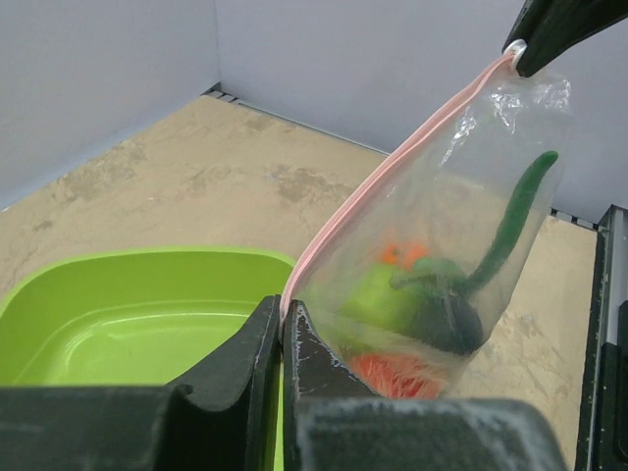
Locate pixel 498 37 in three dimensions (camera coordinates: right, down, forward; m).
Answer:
(0.253, -0.271, 0.581)

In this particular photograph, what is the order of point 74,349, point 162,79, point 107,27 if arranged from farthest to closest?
point 162,79, point 107,27, point 74,349

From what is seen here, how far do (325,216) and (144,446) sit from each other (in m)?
0.556

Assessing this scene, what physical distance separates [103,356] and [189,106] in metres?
0.517

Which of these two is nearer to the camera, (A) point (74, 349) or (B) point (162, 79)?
(A) point (74, 349)

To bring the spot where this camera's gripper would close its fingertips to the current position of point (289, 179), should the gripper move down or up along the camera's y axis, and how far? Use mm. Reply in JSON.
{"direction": "up", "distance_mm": 110}

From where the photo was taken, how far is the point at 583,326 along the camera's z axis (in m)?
0.480

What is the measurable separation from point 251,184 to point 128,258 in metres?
0.254

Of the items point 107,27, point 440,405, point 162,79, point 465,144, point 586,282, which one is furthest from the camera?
point 162,79

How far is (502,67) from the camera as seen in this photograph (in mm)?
235

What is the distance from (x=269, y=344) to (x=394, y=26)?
65.4 cm

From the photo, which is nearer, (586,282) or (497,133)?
(497,133)

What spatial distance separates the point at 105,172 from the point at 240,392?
0.640 m

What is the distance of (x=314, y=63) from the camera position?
746 millimetres

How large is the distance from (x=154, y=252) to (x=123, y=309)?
0.080 meters

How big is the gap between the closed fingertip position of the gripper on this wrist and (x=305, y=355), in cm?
5.7

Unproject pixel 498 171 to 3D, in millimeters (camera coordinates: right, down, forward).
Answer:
(103, -36, 238)

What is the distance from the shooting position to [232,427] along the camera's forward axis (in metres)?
0.046

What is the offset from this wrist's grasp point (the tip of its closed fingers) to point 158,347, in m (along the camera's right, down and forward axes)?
(-0.145, 0.087, 0.270)

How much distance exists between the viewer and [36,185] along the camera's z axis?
586 millimetres

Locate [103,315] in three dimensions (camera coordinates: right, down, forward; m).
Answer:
(-0.217, 0.082, 0.430)

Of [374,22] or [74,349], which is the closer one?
[74,349]

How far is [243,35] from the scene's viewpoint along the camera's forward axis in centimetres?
78.3

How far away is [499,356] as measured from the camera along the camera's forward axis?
44.4 centimetres

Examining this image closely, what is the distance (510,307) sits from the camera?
49.3cm

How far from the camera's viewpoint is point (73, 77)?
58.6 cm

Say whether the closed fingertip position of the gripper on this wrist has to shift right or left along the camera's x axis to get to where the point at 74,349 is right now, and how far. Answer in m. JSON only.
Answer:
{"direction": "left", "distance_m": 0.225}
